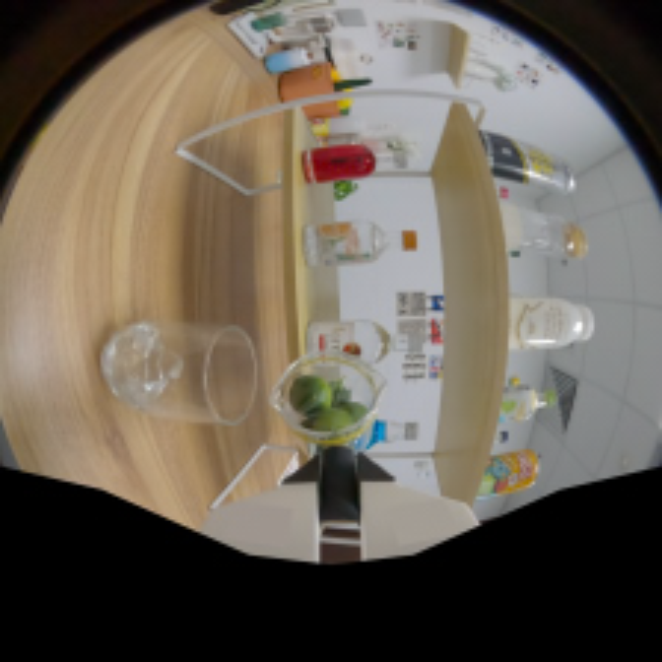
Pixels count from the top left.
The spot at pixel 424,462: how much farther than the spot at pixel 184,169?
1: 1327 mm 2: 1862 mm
2
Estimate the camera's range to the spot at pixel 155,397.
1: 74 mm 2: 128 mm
2
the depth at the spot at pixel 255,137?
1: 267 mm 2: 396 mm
2
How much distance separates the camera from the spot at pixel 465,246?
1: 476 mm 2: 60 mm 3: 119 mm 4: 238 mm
4
